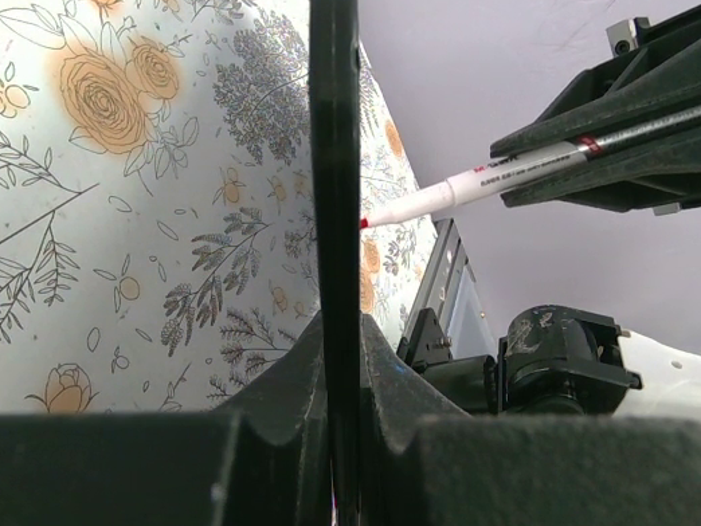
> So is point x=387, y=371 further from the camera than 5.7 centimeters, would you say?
yes
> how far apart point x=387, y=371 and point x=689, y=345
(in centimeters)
about 70.5 centimeters
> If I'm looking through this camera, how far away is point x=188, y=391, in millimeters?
about 213 millimeters
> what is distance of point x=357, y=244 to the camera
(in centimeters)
about 7.0 centimeters
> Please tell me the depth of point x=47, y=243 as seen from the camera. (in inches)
about 6.8 inches
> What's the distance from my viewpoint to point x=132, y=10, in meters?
about 0.238 meters
